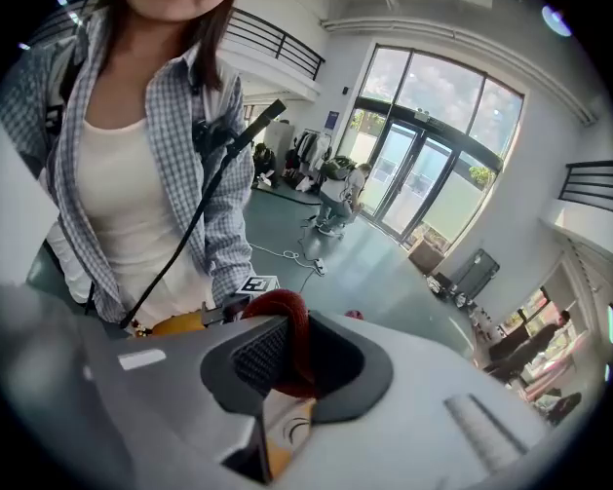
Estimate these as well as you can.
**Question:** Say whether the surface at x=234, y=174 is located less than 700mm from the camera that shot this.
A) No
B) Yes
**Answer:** B) Yes

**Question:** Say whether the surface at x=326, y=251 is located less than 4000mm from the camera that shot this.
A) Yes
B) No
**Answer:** A) Yes

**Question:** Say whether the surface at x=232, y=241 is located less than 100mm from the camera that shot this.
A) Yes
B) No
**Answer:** B) No

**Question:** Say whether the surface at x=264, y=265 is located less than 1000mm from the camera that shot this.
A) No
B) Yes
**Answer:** A) No

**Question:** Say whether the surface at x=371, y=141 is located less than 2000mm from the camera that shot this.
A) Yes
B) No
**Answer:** B) No

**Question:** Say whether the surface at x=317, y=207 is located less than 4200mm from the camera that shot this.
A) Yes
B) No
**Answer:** A) Yes

